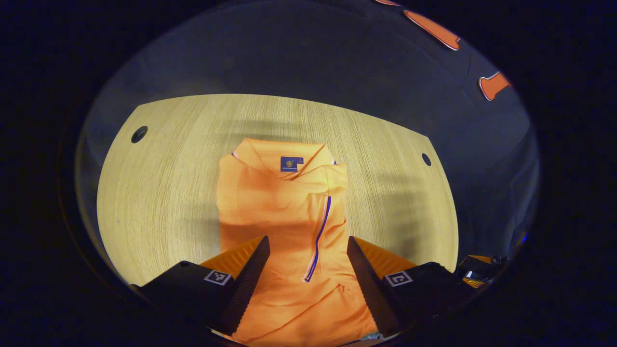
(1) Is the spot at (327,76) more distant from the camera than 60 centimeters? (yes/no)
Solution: no
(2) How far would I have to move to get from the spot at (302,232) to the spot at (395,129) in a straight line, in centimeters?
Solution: about 46.9 centimeters
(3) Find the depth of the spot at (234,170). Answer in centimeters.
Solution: about 22.4 centimeters
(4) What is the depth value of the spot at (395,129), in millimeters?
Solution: about 439 millimeters
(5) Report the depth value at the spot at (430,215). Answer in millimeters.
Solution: about 316 millimeters
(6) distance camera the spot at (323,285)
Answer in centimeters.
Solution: about 18.3 centimeters
